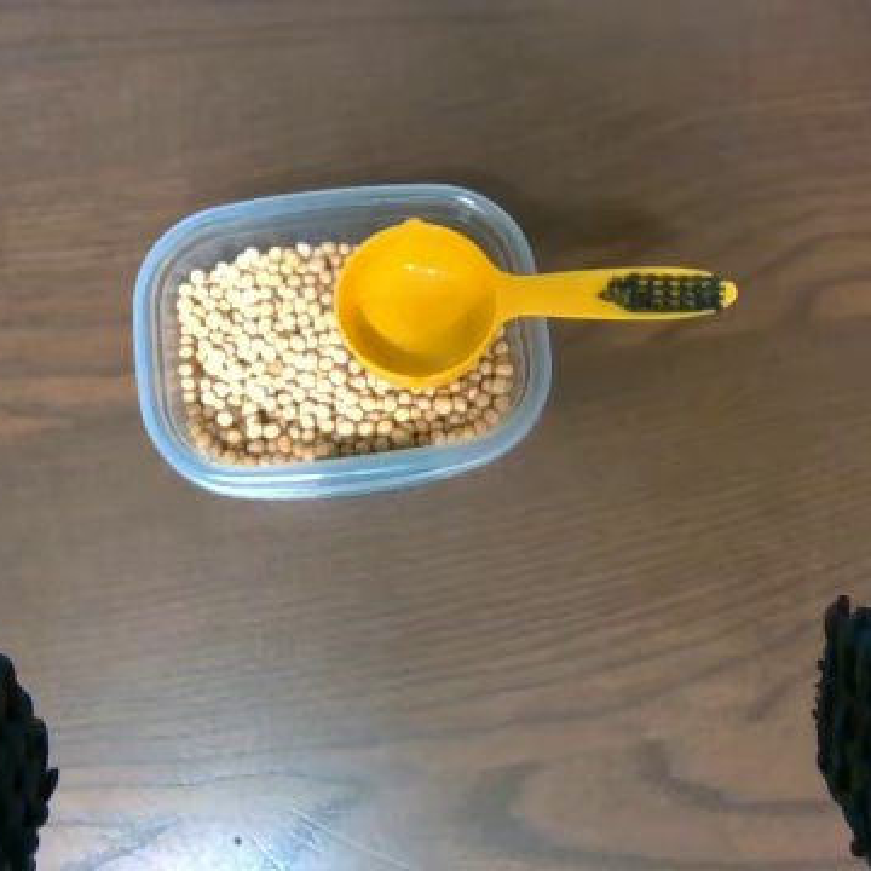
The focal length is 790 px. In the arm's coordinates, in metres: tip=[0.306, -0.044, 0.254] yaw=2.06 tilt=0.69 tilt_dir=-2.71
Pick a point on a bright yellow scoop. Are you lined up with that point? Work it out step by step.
Bright yellow scoop: pixel (427, 301)
Spot straight below the gripper: (375, 662)
Offset right in the picture ≈ 0.018 m
Offset up in the picture ≈ 0.143 m
Picture right, in the arm's axes = (cos(yaw), sin(yaw)) = (cos(2.06), sin(2.06)) = (-0.470, 0.883)
Picture up, in the arm's axes = (-sin(yaw), cos(yaw)) = (-0.883, -0.470)
Move = offset right × picture right + offset up × picture up = 0.018 × (-0.470, 0.883) + 0.143 × (-0.883, -0.470) = (-0.135, -0.051) m
New position = tip + move = (0.306, -0.044) + (-0.135, -0.051) = (0.171, -0.095) m
Distance to move = √((-0.135)² + (-0.051)²) = 0.144 m
Lined up (within 0.02 m)? 0.144 ≥ 0.02, so no
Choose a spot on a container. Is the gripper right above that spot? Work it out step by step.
Container: pixel (320, 216)
Spot straight below the gripper: (375, 662)
Offset right in the picture ≈ -0.026 m
Offset up in the picture ≈ 0.176 m
Picture right, in the arm's axes = (cos(yaw), sin(yaw)) = (cos(2.06), sin(2.06)) = (-0.470, 0.883)
Picture up, in the arm's axes = (-sin(yaw), cos(yaw)) = (-0.883, -0.470)
Move = offset right × picture right + offset up × picture up = -0.026 × (-0.470, 0.883) + 0.176 × (-0.883, -0.470) = (-0.143, -0.106) m
New position = tip + move = (0.306, -0.044) + (-0.143, -0.106) = (0.163, -0.150) m
Distance to move = √((-0.143)² + (-0.106)²) = 0.178 m
Lined up (within 0.02 m)? 0.178 ≥ 0.02, so no
